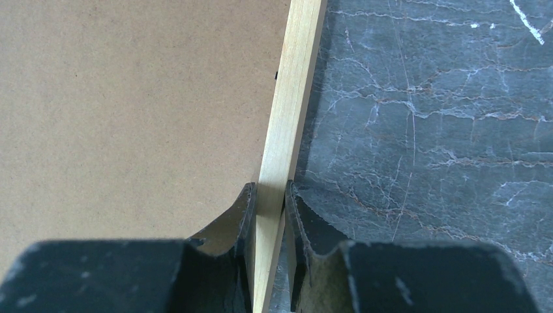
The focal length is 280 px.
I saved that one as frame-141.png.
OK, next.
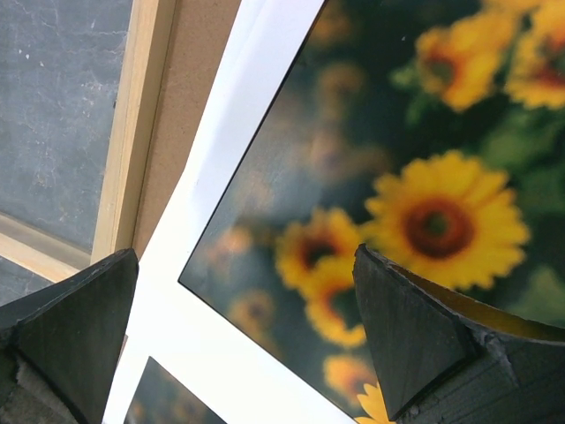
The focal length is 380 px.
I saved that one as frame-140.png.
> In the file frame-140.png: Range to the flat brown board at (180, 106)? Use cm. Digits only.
19.0
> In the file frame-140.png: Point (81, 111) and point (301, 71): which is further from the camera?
point (81, 111)
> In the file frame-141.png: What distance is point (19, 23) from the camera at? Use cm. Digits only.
20.2
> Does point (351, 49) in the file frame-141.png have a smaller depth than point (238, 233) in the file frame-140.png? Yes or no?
Yes.
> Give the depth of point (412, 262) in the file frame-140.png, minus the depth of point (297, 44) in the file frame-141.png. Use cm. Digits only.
2.6
